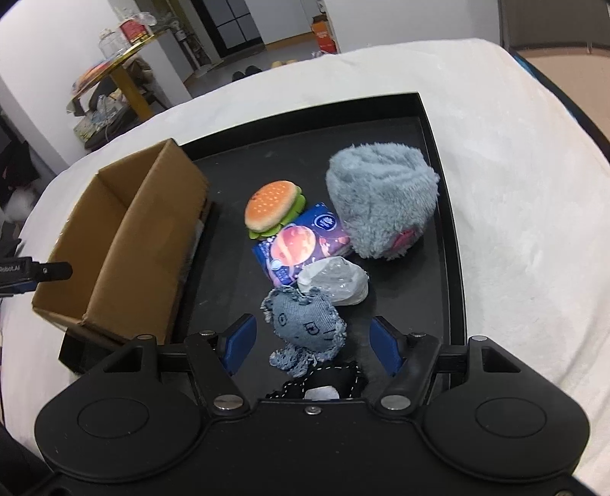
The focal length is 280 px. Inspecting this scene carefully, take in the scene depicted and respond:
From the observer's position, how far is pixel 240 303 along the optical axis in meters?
0.236

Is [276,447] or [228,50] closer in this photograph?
[276,447]

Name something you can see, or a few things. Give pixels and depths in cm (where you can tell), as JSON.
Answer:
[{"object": "purple tissue pack", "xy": [300, 244], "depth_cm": 22.3}, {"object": "denim doll", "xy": [305, 330], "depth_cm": 16.9}, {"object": "large grey-blue furry plush", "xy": [382, 202], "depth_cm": 17.2}, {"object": "black tray", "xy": [434, 160], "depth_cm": 23.1}, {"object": "crumpled clear wrapper", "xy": [334, 280]}, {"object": "plush burger", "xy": [272, 207], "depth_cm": 23.9}]

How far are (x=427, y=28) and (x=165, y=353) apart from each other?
1626mm

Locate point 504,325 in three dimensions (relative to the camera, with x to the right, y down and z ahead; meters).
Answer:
(0.130, 0.050, 0.156)

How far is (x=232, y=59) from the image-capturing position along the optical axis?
2.439 metres

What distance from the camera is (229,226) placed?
0.959 feet

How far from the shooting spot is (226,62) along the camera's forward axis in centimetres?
245.1

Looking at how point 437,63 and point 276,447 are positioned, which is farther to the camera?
point 437,63

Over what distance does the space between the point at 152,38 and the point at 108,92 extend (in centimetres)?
74.8

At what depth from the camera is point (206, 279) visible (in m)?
0.264

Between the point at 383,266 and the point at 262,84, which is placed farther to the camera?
the point at 262,84

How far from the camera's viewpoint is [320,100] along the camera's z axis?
1.332 feet

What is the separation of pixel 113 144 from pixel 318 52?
1.695m

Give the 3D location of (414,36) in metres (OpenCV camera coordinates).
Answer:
(0.524, -1.106, 1.076)

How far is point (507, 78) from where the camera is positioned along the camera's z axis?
0.299 m

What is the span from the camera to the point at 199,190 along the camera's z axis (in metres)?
0.274

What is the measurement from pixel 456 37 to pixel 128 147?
155.4cm
